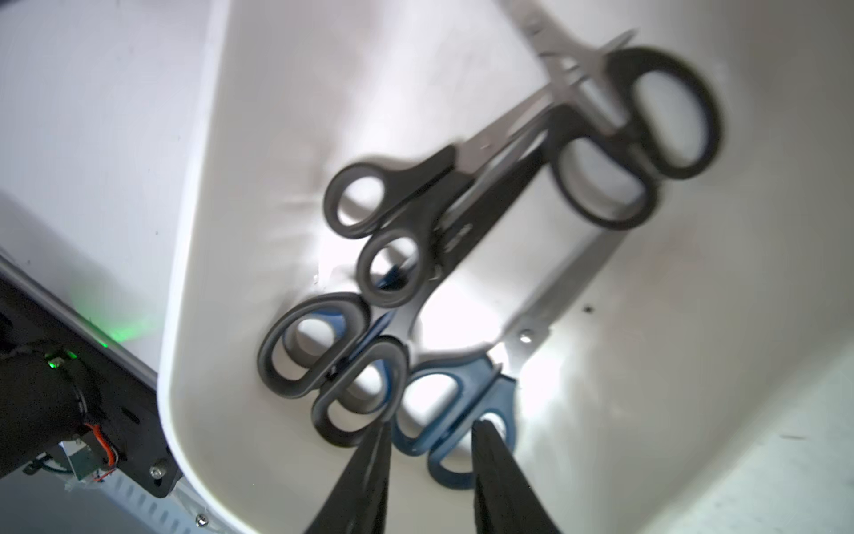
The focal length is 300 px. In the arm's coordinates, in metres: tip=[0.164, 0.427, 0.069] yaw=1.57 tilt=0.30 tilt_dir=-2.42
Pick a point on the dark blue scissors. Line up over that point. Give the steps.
Dark blue scissors: at (466, 405)
Spot straight below the gripper: (450, 347)
Error right in the picture ≈ 0.009 m
Error up in the picture ≈ -0.025 m
Picture right, in the arm's axes = (cos(yaw), sin(yaw)) = (cos(1.57), sin(1.57)) = (0.001, 1.000)
Picture up, in the arm's axes = (-sin(yaw), cos(yaw)) = (-1.000, 0.001)
Move = error right × picture right + error up × picture up = 0.009 × (0.001, 1.000) + (-0.025) × (-1.000, 0.001) = (0.025, 0.009) m
Goal = tip + move = (0.164, 0.427) + (0.025, 0.009) = (0.189, 0.436) m
Length of the move = √(0.025² + 0.009²) = 0.027 m
Lined up already (within 0.02 m)? 0.027 ≥ 0.02, so no
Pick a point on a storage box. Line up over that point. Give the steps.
Storage box: at (208, 231)
Spot straight below the gripper: (450, 347)
Error right in the picture ≈ -0.074 m
Error up in the picture ≈ 0.059 m
Picture right, in the arm's axes = (cos(yaw), sin(yaw)) = (cos(1.57), sin(1.57)) = (0.001, 1.000)
Picture up, in the arm's axes = (-sin(yaw), cos(yaw)) = (-1.000, 0.001)
Move = error right × picture right + error up × picture up = -0.074 × (0.001, 1.000) + 0.059 × (-1.000, 0.001) = (-0.059, -0.074) m
Goal = tip + move = (0.164, 0.427) + (-0.059, -0.074) = (0.105, 0.353) m
Length of the move = √((-0.059)² + (-0.074)²) = 0.095 m
Lined up already (within 0.02 m)? 0.095 ≥ 0.02, so no
